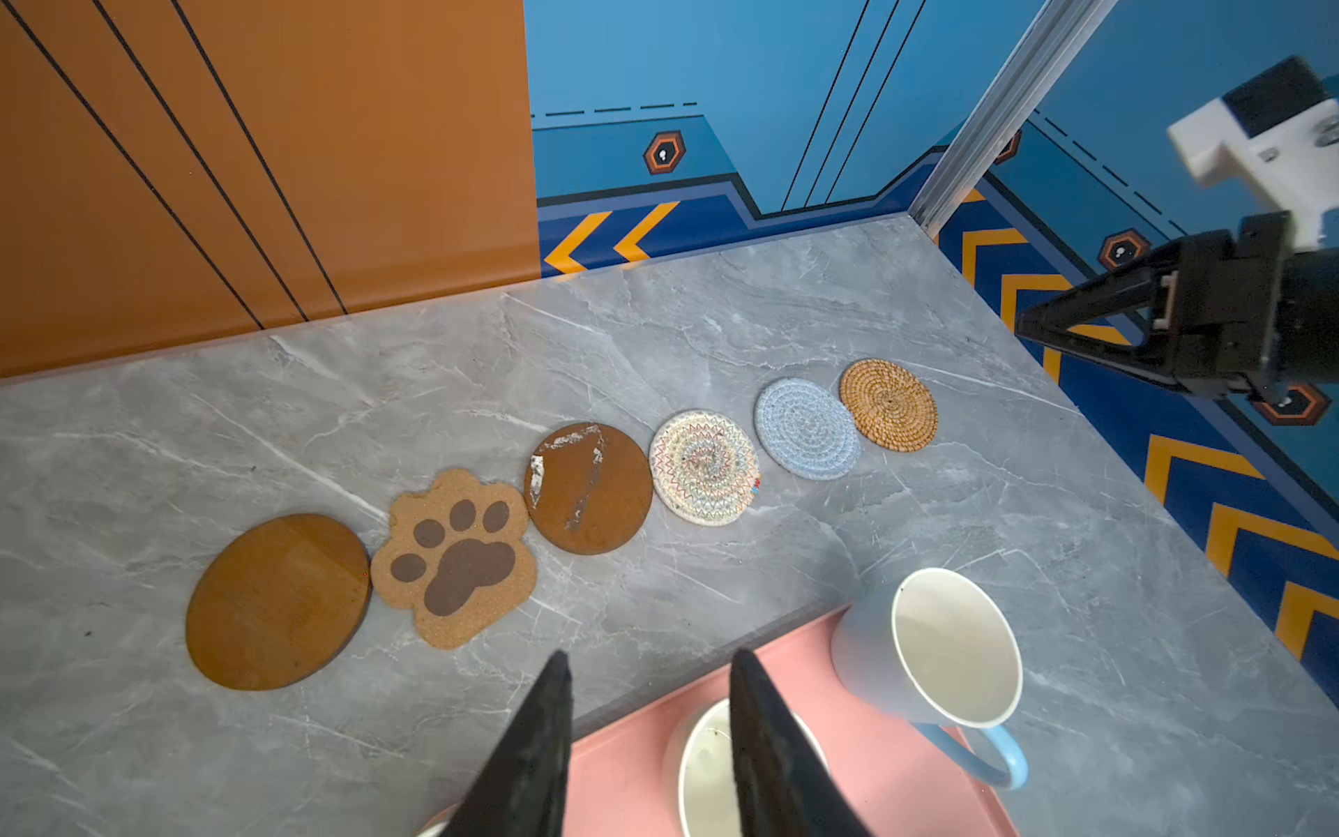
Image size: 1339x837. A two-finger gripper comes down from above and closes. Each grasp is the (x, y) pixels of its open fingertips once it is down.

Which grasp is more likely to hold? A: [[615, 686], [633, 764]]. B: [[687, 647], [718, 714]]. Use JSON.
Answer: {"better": "A", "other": "off_balance"}

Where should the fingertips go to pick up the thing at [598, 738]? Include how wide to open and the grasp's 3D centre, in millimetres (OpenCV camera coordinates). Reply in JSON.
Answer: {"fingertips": [[634, 691], [649, 737]], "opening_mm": 28, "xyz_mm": [-8, 200, 331]}

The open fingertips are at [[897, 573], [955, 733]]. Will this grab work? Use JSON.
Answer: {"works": true}

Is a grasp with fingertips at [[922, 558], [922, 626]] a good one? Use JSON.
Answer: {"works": true}

